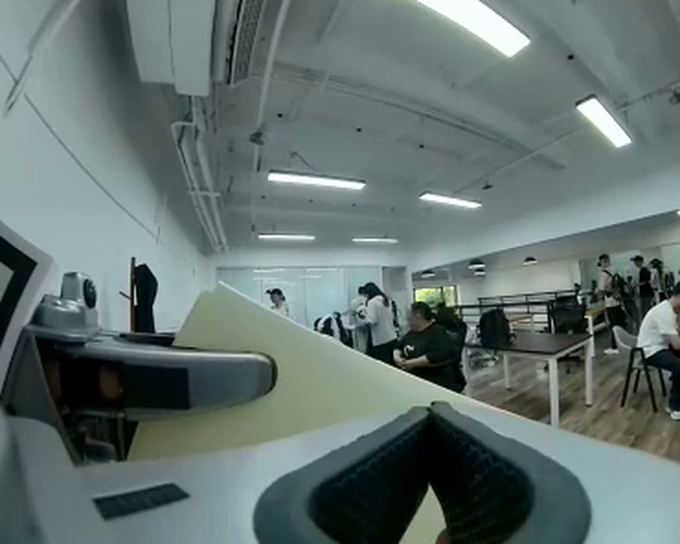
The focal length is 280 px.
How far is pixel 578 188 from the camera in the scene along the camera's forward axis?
10.716ft

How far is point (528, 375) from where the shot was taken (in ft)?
10.196

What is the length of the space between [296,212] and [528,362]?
518.3 centimetres

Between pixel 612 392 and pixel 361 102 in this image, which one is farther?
pixel 361 102

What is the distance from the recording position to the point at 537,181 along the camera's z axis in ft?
13.080

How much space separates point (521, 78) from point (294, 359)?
10.835 feet

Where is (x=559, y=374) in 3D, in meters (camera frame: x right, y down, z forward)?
(2.860, 1.460, 2.836)

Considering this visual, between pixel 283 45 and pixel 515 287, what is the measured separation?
5.775 metres

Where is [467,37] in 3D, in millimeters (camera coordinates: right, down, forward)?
(934, -2035, 1762)

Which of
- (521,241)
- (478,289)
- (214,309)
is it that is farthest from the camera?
(478,289)

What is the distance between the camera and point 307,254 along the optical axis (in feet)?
18.991

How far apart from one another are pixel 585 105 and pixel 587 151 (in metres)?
2.229

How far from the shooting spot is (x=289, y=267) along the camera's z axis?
580.6cm

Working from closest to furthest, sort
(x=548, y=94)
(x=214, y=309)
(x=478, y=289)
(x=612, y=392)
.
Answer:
(x=214, y=309) < (x=612, y=392) < (x=548, y=94) < (x=478, y=289)

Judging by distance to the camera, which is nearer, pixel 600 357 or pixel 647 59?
pixel 647 59

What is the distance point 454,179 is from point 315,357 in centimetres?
543.0

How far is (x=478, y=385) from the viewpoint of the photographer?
3.274 meters

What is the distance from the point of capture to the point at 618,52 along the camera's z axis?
1197 mm

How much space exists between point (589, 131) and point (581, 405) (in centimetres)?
352.8

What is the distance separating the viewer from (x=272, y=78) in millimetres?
2344

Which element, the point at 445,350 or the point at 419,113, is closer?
the point at 445,350

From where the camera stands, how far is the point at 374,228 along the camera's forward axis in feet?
19.425

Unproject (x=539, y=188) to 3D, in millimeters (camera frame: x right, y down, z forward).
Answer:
(3478, -1552, 3967)
